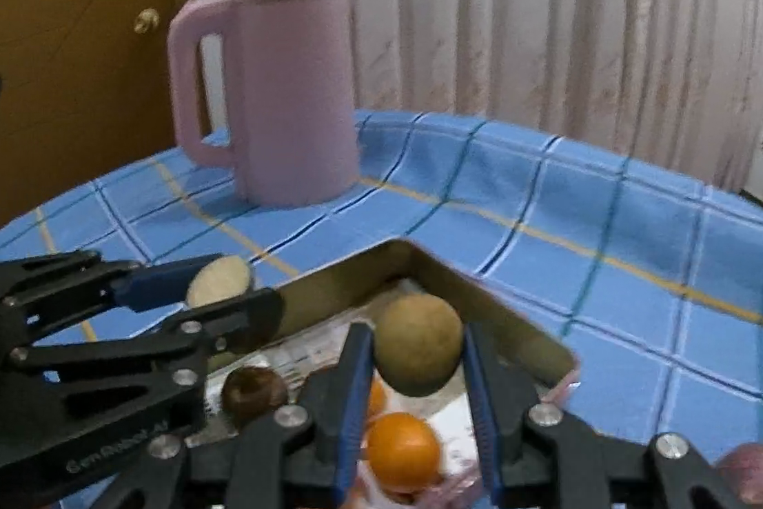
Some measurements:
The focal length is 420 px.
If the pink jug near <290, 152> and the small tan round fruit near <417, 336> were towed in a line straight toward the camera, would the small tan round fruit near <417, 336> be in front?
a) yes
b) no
a
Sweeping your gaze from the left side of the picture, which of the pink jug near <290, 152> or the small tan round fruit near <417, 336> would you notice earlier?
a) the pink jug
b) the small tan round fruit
a
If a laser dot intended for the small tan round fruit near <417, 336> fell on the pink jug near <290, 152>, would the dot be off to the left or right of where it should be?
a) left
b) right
a
